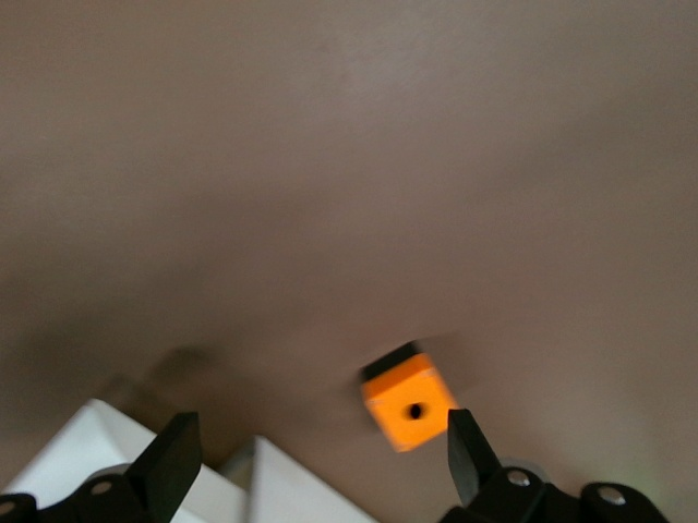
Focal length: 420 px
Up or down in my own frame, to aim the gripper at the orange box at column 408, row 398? Move the gripper down.
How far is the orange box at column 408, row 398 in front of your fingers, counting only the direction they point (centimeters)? Approximately 25.7cm.
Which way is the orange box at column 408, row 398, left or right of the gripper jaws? I'm going with right.
